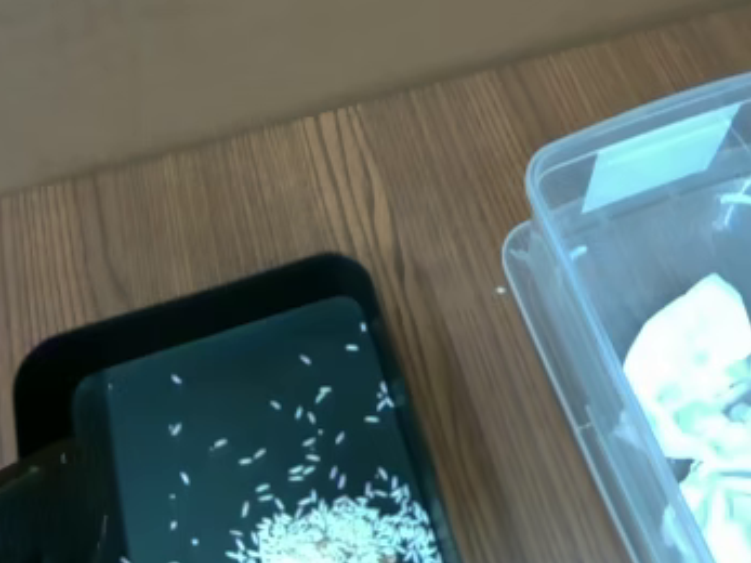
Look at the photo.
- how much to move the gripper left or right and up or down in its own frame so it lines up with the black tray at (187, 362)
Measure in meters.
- 0.144 metres to the left, 0.168 metres down
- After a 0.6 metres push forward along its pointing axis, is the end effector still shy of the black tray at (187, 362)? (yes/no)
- no
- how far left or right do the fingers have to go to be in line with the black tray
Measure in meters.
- 0.144 metres to the left
